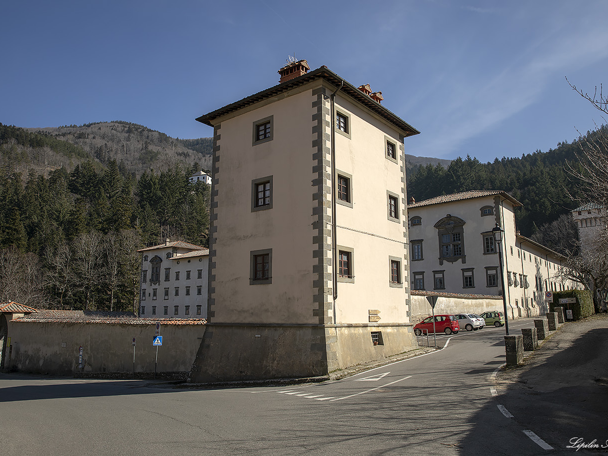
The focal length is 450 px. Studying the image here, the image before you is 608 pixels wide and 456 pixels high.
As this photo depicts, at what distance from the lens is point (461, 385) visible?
12.8 meters

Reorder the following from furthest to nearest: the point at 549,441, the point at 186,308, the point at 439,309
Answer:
the point at 186,308 → the point at 439,309 → the point at 549,441

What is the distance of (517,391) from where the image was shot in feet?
37.4

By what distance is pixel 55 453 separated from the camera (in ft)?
26.6

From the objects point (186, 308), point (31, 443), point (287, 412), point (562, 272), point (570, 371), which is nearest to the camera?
point (31, 443)

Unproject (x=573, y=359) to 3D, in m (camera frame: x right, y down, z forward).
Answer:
(9.12, 4.44, 15.27)

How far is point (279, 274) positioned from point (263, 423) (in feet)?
34.7

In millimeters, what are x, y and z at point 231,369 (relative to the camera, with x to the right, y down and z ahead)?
(-3204, 6298, 20205)

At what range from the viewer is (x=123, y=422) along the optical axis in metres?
10.6

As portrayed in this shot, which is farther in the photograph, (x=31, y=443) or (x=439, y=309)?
(x=439, y=309)

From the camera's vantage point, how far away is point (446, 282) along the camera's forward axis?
169 ft

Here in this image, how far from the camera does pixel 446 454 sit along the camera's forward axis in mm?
6766

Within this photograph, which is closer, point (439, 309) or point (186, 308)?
point (439, 309)

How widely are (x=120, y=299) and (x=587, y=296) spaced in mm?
65929

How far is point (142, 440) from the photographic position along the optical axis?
8585 mm

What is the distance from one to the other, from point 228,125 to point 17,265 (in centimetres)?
5860

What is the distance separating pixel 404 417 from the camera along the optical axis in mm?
9442

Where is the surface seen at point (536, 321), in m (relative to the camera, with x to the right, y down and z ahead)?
(10.45, 4.21, 20.31)

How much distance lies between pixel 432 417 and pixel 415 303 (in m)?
28.0

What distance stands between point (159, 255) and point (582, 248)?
63631 mm

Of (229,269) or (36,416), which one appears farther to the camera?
(229,269)

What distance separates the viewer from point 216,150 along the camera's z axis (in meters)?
24.2

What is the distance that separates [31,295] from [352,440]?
69.9 meters
